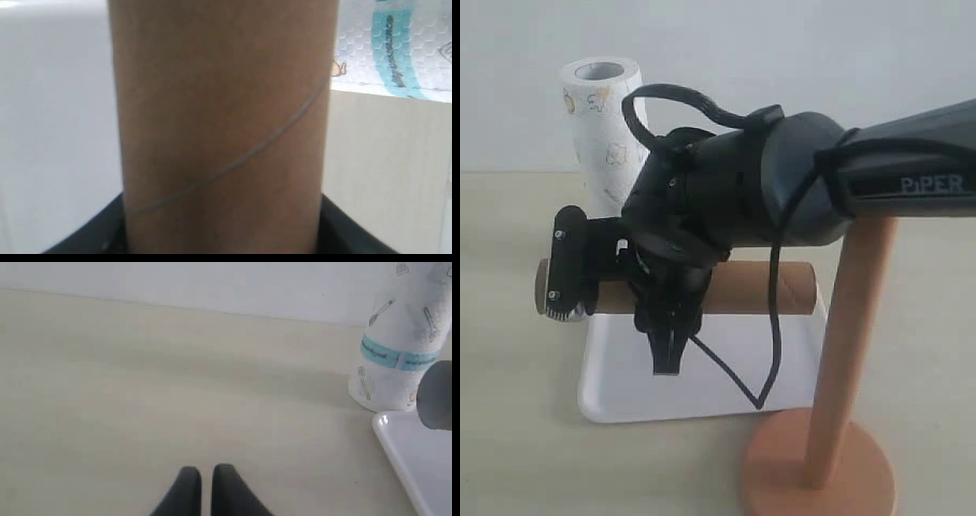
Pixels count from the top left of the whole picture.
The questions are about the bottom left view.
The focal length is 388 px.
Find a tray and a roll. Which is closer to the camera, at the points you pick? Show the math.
Tray: pixel (422, 473), depth ≈ 35.4 cm
Roll: pixel (414, 330), depth ≈ 39.1 cm
Comparison: 35.4 < 39.1
Closer: tray
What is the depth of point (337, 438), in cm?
39.2
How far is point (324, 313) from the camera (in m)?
0.62
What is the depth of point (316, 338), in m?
0.58
